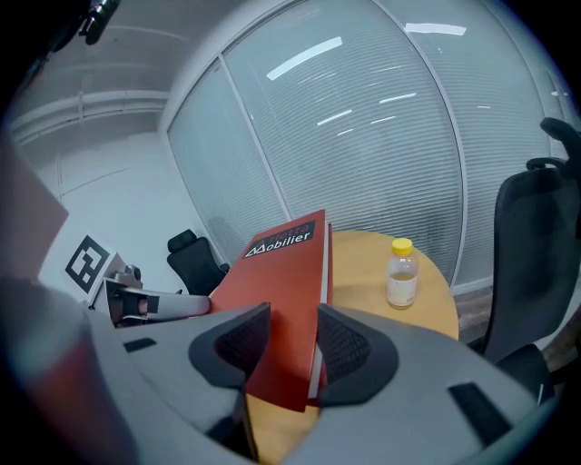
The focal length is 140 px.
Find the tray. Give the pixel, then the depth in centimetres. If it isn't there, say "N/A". N/A
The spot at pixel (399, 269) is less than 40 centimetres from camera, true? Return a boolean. True
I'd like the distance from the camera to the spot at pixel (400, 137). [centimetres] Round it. Approx. 48 centimetres.
